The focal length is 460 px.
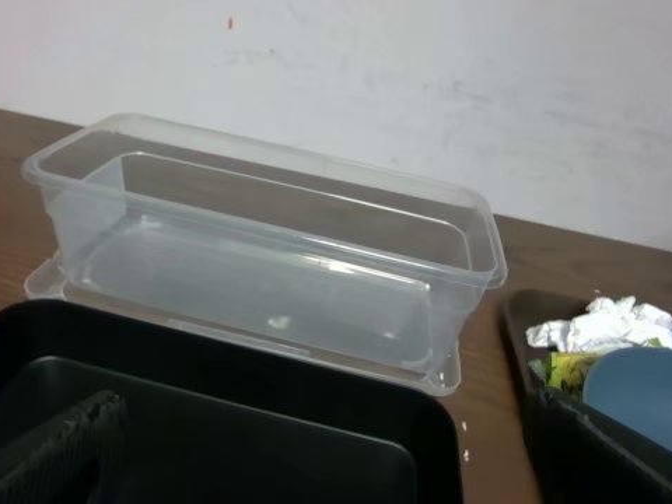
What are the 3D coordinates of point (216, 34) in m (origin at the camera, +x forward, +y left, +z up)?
(0.539, 0.144, 0.261)

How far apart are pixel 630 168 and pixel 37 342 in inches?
25.65

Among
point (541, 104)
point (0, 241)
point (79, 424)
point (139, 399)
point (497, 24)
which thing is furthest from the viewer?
point (541, 104)

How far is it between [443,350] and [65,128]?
57.4 cm

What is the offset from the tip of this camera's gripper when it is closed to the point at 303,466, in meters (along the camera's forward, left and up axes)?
(0.164, 0.015, -0.089)

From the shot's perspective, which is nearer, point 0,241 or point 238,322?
point 238,322

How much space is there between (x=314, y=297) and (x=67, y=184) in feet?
0.58

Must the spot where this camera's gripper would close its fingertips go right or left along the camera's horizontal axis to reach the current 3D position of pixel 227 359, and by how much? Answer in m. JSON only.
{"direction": "left", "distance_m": 0.062}

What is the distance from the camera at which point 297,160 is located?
38.6 centimetres

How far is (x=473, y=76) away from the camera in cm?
53.8

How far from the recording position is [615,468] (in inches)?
2.61

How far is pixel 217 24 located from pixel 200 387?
0.44m

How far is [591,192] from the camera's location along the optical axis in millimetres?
596

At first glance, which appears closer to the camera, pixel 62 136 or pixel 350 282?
pixel 350 282

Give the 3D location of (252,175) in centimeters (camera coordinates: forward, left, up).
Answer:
(39.7, 7.3, 6.7)

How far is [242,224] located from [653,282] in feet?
1.66

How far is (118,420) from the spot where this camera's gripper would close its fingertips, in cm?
4.2

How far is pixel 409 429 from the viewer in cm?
27.4

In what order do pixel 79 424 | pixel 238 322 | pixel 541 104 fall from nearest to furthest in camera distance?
pixel 79 424, pixel 238 322, pixel 541 104

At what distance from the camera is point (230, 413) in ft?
0.91

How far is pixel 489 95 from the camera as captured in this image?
1.794 feet

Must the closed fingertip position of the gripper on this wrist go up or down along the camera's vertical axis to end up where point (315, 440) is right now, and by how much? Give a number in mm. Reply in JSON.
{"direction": "down", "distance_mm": 81}

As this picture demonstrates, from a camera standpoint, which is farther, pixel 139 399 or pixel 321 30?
pixel 321 30

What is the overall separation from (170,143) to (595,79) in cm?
47.6

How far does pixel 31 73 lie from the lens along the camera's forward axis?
1.919 ft

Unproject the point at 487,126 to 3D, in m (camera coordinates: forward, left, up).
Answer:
(0.565, -0.187, 0.155)

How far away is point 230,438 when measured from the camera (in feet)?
0.87
